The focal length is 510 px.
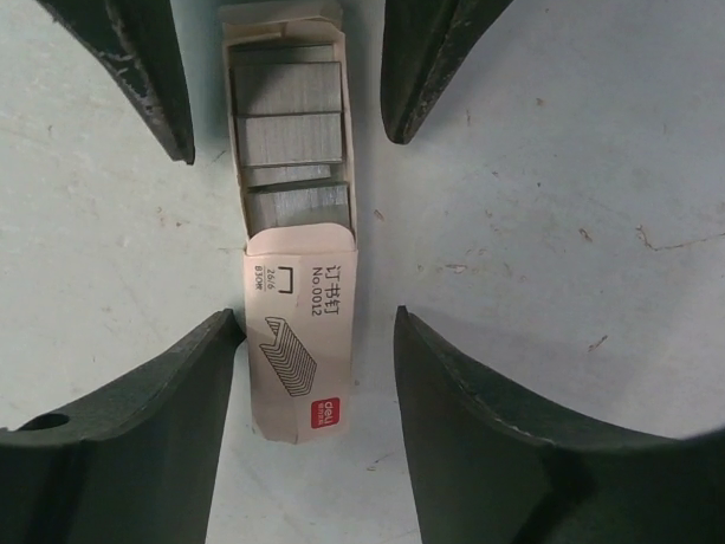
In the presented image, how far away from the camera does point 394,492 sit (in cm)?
17.8

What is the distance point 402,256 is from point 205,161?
6.2cm

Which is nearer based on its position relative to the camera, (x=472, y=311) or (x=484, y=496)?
(x=484, y=496)

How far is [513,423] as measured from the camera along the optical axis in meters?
0.08

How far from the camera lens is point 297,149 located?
12.8 cm

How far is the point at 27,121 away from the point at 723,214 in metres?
0.20

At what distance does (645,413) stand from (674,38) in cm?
11.8

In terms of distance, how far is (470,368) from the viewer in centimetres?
10.4

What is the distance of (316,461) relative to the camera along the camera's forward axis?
0.556 feet

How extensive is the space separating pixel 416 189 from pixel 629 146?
0.06 metres

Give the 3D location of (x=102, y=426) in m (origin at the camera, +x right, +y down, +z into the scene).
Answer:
(-0.037, 0.022, 0.070)

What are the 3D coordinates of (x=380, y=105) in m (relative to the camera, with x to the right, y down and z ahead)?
(0.004, -0.044, 0.137)

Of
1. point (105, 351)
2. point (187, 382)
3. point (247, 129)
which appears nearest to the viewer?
point (187, 382)

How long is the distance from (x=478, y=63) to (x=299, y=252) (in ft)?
0.23

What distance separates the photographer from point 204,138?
0.434 feet

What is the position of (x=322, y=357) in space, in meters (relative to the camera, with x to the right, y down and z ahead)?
(-0.011, 0.023, 0.135)

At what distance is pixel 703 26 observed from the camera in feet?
0.47

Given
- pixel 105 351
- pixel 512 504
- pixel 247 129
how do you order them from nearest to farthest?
1. pixel 512 504
2. pixel 247 129
3. pixel 105 351

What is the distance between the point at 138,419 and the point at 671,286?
0.16 metres

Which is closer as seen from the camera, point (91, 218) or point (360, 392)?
point (91, 218)

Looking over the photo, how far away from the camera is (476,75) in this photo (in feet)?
0.45

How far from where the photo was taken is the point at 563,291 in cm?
16.3

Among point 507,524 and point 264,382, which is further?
point 264,382
